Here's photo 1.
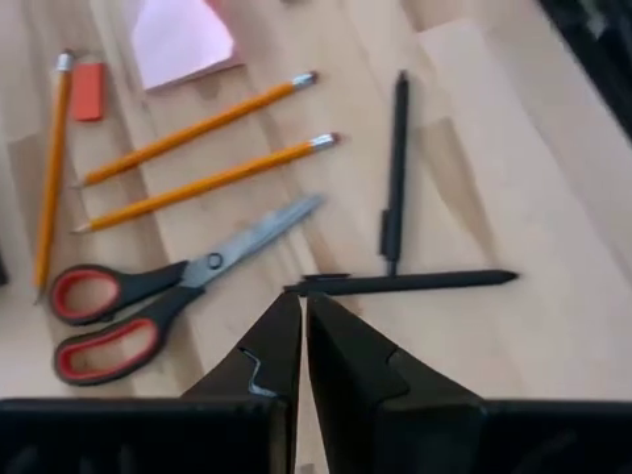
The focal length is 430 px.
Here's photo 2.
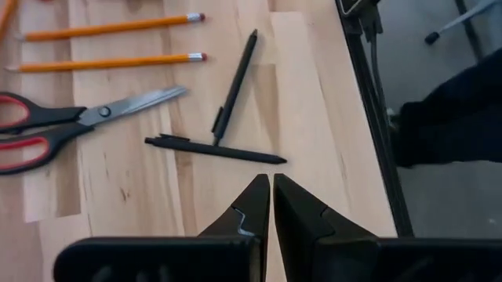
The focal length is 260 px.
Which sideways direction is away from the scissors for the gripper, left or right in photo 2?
right

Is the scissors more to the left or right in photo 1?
left

